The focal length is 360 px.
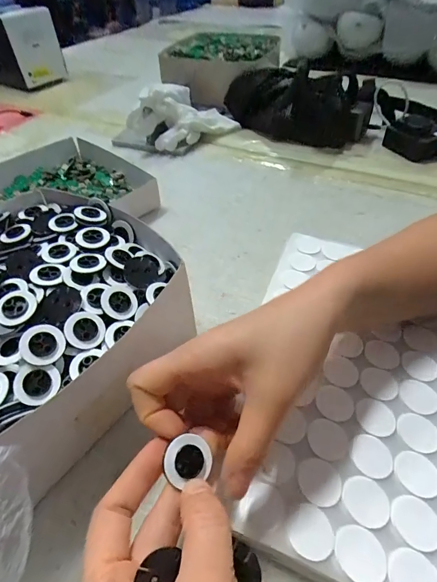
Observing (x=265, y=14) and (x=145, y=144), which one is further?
(x=265, y=14)

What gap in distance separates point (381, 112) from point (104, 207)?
59.6cm

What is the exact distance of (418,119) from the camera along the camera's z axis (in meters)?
0.584

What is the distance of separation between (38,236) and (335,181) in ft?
1.341

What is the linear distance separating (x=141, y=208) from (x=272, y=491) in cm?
35.9

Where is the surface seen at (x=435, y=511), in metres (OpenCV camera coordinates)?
(0.132, 0.134, 0.215)

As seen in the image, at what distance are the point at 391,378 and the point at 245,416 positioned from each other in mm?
151

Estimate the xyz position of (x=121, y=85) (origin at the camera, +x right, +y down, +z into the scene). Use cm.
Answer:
(-24.6, -52.0, 89.6)

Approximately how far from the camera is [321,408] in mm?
261

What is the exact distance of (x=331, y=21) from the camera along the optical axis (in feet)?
2.772

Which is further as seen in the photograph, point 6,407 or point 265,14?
point 265,14

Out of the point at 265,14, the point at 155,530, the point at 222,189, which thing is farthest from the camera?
the point at 265,14

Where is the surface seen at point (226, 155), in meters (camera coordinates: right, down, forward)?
(0.013, -0.224, 0.589)

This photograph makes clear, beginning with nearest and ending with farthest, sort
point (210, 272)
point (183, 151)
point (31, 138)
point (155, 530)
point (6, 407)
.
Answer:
point (155, 530)
point (6, 407)
point (210, 272)
point (183, 151)
point (31, 138)

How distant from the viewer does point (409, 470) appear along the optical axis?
0.758 feet

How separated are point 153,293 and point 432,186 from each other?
1.470ft

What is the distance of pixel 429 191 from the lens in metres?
0.491

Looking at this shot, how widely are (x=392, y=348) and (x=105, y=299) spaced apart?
0.234m

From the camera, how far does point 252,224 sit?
466mm

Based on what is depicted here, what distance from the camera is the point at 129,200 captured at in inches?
17.72

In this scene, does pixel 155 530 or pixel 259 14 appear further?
pixel 259 14

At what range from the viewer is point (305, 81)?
617 millimetres

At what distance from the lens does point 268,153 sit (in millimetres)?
584
